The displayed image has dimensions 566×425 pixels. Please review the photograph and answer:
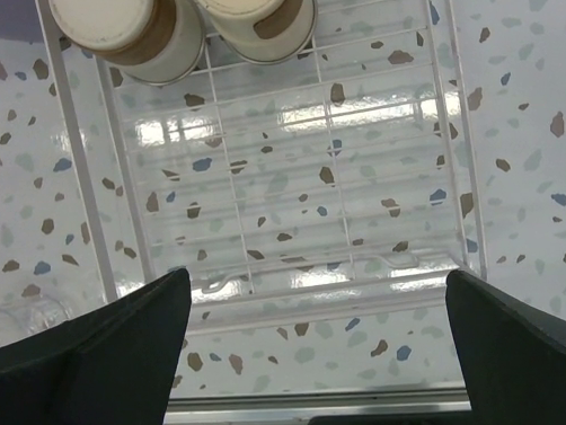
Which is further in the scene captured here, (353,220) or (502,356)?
(353,220)

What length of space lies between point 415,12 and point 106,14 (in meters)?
0.24

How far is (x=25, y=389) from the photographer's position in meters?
0.07

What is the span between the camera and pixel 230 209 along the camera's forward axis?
41.0 cm

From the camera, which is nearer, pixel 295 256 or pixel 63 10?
pixel 63 10

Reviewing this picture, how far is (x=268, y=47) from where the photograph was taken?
0.31 m

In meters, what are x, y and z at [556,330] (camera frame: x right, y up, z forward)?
(0.057, -0.025, 0.086)

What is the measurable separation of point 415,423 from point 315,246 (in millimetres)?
188

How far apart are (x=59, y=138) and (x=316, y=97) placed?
243mm

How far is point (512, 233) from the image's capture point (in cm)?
37.0

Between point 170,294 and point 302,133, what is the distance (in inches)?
11.10

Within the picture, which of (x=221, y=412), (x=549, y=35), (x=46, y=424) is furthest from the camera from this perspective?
(x=221, y=412)

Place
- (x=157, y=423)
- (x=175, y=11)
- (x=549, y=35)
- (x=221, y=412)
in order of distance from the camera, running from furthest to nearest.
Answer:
(x=221, y=412) → (x=549, y=35) → (x=175, y=11) → (x=157, y=423)

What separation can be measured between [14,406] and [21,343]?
0.03m

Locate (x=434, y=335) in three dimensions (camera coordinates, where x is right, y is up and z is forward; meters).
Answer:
(0.138, -0.112, 0.388)

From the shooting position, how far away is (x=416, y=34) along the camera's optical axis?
14.63 inches

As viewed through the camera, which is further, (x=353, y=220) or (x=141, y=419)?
(x=353, y=220)

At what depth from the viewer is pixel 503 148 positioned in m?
0.37

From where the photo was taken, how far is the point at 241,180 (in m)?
0.41

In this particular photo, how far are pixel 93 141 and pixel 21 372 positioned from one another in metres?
0.39

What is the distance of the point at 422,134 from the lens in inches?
14.83

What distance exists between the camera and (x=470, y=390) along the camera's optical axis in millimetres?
119

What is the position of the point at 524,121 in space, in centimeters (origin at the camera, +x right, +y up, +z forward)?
(20.5, 7.8, 36.2)
